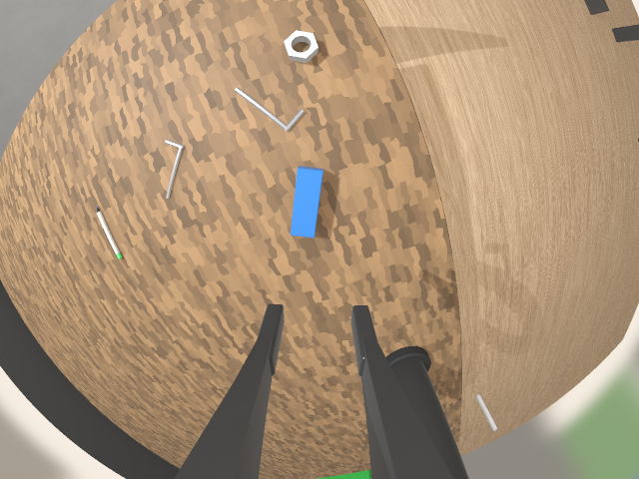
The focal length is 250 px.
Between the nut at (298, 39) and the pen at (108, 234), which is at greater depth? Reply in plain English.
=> It's the pen.
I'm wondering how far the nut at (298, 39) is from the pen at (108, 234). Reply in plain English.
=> roughly 36.6 cm
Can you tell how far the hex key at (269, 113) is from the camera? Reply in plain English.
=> 24.7 cm.
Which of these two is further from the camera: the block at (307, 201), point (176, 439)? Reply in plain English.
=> The farther one is point (176, 439).
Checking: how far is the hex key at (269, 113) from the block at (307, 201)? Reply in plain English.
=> Looks like 10.6 cm.
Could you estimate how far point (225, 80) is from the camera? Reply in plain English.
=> Around 23.5 cm.
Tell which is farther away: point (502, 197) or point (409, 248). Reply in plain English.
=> Point (502, 197) sits farther back.
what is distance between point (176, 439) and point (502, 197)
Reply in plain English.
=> ~173.3 cm
